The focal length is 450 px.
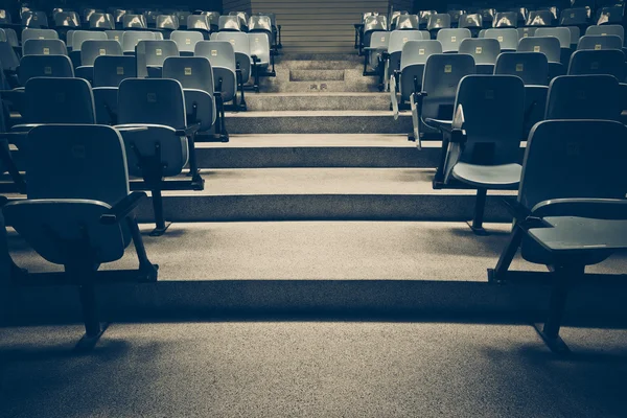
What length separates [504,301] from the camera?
71.7 inches

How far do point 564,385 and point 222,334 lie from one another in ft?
3.89

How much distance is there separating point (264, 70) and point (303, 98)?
152 cm

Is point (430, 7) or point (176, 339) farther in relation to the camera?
point (430, 7)

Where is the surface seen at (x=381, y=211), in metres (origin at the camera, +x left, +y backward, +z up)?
(-0.37, -2.46, -0.01)

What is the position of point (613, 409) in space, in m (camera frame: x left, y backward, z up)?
(-0.89, -1.33, -0.59)

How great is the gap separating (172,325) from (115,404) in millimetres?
437

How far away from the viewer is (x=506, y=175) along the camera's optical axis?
2.13 metres

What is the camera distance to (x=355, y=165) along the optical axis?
3.02m

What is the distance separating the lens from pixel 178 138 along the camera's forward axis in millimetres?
2189

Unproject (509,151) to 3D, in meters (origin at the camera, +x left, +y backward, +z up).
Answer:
(-0.99, -2.28, 0.29)

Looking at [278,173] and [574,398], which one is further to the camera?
[278,173]

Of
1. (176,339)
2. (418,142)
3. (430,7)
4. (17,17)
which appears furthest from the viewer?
(430,7)

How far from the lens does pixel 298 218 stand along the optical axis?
2.48 meters

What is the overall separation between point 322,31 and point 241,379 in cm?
829

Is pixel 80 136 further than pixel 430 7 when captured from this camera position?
No

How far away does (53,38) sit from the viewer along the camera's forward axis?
472 centimetres

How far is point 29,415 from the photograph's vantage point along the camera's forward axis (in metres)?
1.32

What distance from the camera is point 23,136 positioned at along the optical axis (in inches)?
81.4

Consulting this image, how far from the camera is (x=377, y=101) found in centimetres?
401

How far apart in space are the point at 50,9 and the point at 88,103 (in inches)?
287

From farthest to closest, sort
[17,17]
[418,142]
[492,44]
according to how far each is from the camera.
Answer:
1. [17,17]
2. [492,44]
3. [418,142]

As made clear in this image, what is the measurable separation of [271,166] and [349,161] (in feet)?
1.73
